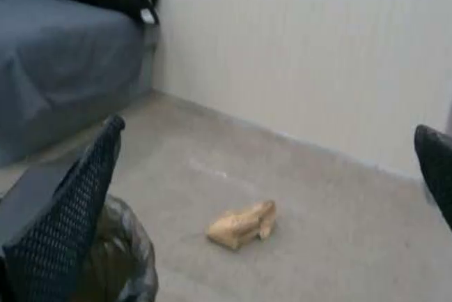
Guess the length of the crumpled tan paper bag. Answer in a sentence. It comes to about 19 cm.
